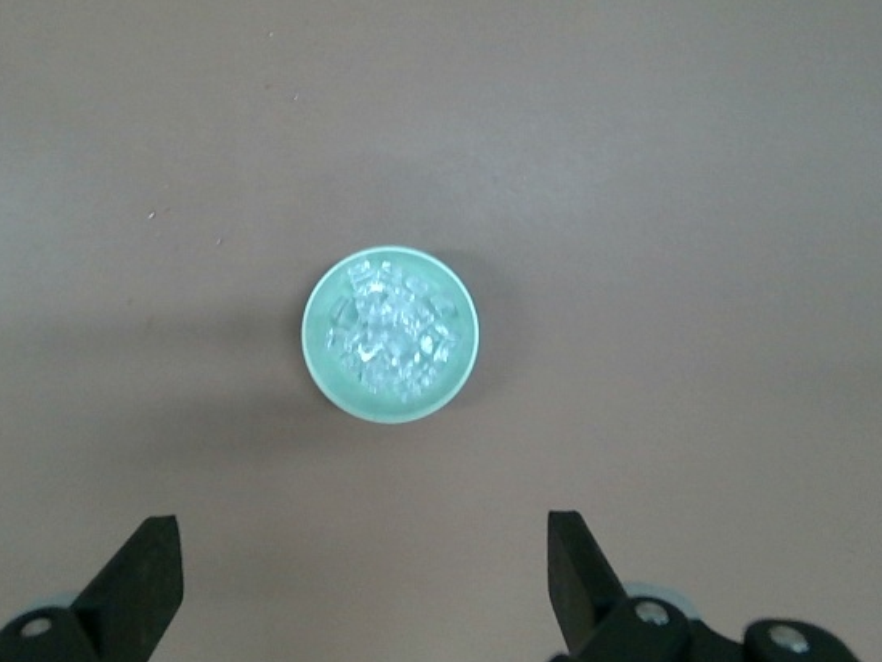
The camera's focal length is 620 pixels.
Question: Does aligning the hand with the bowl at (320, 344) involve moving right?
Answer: nope

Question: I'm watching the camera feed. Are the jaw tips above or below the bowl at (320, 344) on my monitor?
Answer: below

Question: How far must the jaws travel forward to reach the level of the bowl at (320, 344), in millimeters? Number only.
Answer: 323

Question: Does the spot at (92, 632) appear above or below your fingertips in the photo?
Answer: below

